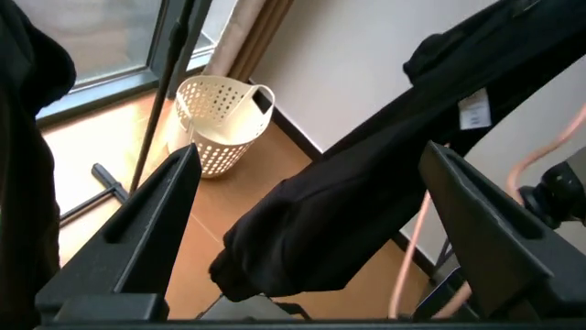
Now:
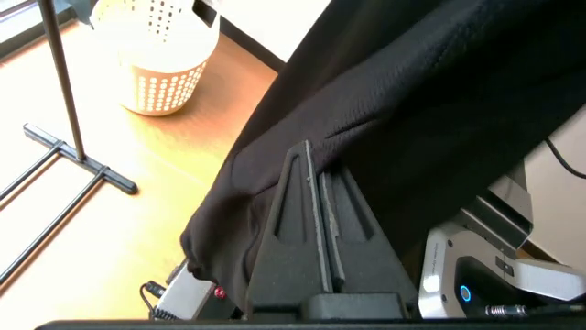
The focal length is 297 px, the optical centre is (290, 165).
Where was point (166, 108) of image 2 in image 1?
[210, 172]
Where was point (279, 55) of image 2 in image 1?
[315, 144]
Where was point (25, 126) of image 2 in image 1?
[94, 165]
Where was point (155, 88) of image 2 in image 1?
[207, 154]
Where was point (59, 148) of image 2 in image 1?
[114, 189]
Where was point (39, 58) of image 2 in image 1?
[122, 115]
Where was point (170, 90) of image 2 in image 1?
[219, 158]
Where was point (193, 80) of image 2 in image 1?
[240, 153]
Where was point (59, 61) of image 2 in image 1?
[152, 124]
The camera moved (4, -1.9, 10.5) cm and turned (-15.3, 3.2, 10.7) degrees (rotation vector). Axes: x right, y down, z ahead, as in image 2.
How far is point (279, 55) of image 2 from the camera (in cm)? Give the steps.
Same point in image 1: (315, 144)
Lens distortion: small
Without the rotation = (315, 144) rotated by (15.3, -3.2, -10.7) degrees = (287, 58)
Parallax in x = 287 − 279 = 8 px, too small to triangulate
Depth ≈ 157.6 cm
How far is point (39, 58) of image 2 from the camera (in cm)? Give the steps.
Same point in image 1: (122, 115)
Lens distortion: small
Without the rotation = (122, 115) rotated by (15.3, -3.2, -10.7) degrees = (71, 63)
Parallax in x = 71 − 39 = 32 px
Pixels from centre = 71 − 290 = -219 px
Depth = (focal length × move right − pixels from centre × move ahead) ÷ parallax = (297 × 4 − (-219) × 10.5) ÷ 32 = (1188 − (-2299.5)) ÷ 32 = 3487.5 ÷ 32 = 109.0 cm
